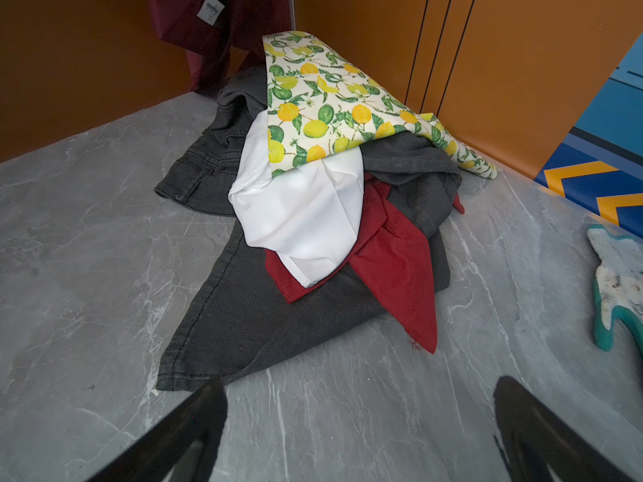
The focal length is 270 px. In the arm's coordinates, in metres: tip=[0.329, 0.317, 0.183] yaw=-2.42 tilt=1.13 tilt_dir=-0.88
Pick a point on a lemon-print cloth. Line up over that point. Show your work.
Lemon-print cloth: at (332, 110)
Spot straight below the gripper: (342, 432)
Offset right in the image ≈ -0.022 m
Offset up in the image ≈ 0.261 m
Image right, in the arm's axes = (cos(yaw), sin(yaw)) = (cos(-2.42), sin(-2.42)) = (-0.751, -0.661)
Image up, in the arm's axes = (-sin(yaw), cos(yaw)) = (0.661, -0.751)
Move = offset right * image right + offset up * image up = -0.022 * (-0.751, -0.661) + 0.261 * (0.661, -0.751) = (0.189, -0.181) m
Goal = tip + move = (0.329, 0.317) + (0.189, -0.181) = (0.518, 0.136) m
Length of the move = sqrt(0.189^2 + (-0.181)^2) = 0.262 m
Lined up to begin with (within 0.02 m)? 0.262 >= 0.02, so no
